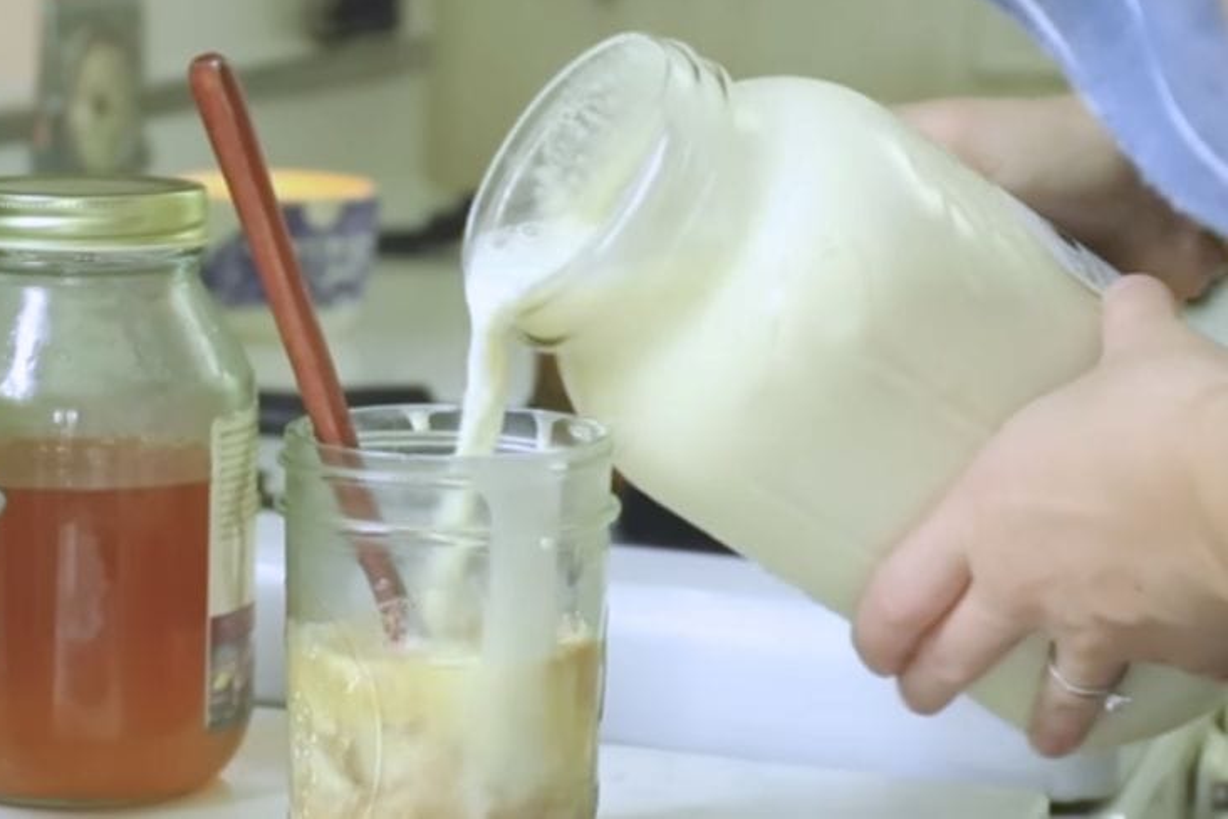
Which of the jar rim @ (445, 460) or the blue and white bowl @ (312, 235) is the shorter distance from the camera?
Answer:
The jar rim
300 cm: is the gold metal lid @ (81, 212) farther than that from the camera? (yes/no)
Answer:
No
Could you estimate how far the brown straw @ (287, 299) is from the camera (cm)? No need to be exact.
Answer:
Around 106 cm
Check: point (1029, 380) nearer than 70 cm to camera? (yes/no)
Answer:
No
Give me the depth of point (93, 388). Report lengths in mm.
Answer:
Around 1098 mm
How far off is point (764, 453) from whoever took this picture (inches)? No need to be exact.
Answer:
Around 41 in
